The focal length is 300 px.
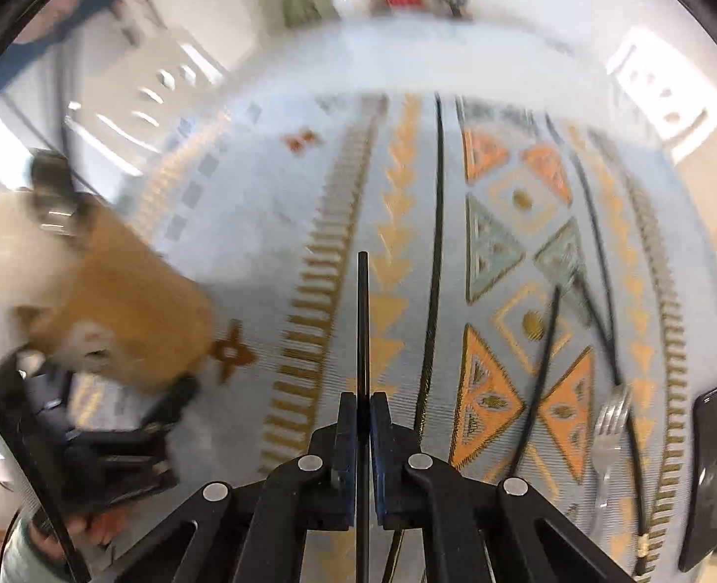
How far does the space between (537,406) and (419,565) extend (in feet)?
0.357

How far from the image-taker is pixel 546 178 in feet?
0.648

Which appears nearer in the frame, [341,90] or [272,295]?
[272,295]

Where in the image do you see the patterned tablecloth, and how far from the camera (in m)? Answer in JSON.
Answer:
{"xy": [265, 251], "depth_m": 0.205}

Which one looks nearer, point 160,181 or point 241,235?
point 241,235

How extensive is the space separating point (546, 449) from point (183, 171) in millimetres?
391

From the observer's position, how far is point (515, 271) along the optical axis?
0.565ft

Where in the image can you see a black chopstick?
(362, 321)

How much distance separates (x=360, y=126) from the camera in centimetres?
25.8

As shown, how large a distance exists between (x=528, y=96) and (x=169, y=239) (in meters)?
0.421

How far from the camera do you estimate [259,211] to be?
0.222m

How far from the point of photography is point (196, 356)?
0.171 metres

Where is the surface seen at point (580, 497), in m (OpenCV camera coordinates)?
(0.129, 0.112, 0.108)

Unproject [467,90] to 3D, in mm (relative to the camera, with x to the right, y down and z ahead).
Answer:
(126, -239, 284)

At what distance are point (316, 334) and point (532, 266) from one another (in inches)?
5.58

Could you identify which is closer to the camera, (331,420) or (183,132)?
(331,420)

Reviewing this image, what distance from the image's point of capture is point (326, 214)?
0.209m

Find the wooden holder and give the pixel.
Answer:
(107, 311)

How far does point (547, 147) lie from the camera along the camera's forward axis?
0.727 feet

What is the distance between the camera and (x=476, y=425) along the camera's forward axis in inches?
5.50

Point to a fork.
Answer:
(611, 420)

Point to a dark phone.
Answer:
[712, 469]
